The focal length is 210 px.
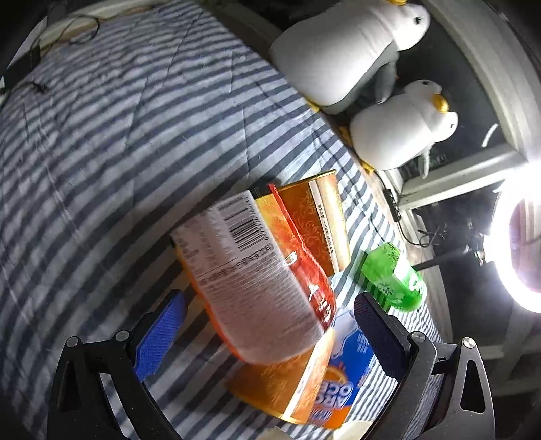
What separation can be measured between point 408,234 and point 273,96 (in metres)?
0.410

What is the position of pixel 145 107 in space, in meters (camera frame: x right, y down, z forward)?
(-0.134, -0.131, 0.164)

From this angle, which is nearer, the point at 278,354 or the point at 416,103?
the point at 278,354

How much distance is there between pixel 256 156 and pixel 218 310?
0.569 ft

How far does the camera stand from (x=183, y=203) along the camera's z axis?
17.4 centimetres

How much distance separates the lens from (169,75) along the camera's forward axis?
7.19 inches

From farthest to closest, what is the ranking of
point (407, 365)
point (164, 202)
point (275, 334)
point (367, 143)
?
point (367, 143)
point (164, 202)
point (275, 334)
point (407, 365)

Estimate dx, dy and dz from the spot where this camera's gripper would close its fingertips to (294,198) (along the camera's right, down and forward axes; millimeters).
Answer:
(19, -60, 32)

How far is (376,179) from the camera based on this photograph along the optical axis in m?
0.395

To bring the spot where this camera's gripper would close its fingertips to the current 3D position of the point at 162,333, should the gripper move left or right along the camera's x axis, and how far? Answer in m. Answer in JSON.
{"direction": "left", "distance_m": 0.049}

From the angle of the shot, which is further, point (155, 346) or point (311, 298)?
point (311, 298)

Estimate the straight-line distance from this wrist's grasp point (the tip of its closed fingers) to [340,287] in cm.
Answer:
15.8

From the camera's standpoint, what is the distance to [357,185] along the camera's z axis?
31.0 cm

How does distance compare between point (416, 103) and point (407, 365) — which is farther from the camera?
point (416, 103)

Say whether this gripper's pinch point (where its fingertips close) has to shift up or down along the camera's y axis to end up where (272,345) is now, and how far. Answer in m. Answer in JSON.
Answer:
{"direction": "down", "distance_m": 0.033}

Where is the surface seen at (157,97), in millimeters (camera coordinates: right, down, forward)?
(-127, -149, 172)

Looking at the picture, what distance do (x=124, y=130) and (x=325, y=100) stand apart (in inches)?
12.05

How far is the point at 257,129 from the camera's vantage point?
23.5 centimetres

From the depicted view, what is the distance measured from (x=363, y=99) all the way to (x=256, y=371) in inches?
17.02

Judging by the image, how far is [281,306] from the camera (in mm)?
109

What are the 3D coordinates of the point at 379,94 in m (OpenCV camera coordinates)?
(0.184, -0.231, 0.261)

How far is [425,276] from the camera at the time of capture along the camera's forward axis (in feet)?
1.454

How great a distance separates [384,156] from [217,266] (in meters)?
0.353

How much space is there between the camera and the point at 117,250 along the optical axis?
0.444ft

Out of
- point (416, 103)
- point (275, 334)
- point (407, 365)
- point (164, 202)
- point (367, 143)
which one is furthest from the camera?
point (367, 143)

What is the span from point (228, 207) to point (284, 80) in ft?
0.954

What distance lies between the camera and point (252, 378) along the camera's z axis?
137 mm
